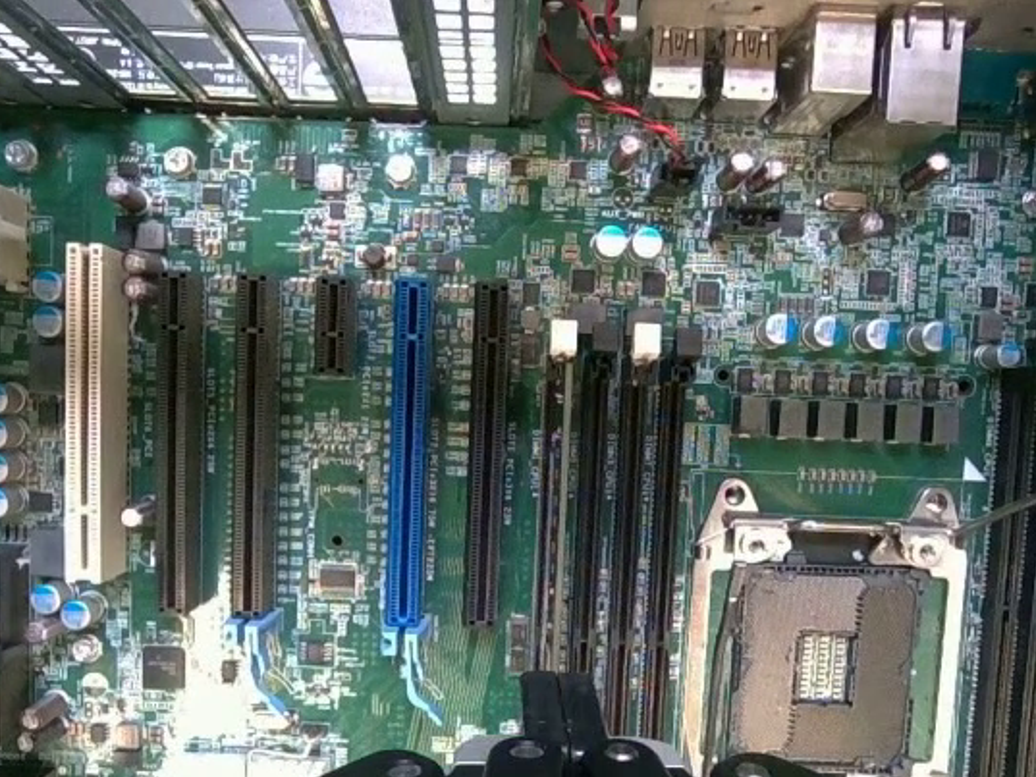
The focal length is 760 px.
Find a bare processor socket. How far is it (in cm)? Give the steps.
Pixel: (828, 648)
Edge pixels: (685, 635), (960, 651)
Size in pixels = sqrt((960 - 685)^2 + (651 - 635)^2) = 275 px
True size ≈ 7.8 cm
Distance from the camera = focal length * true size / size in pixels = 760 * 7.8 / 275 = 21.6 cm
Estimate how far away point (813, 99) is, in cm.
17.8
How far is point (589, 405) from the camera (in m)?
0.201
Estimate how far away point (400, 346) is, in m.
0.195
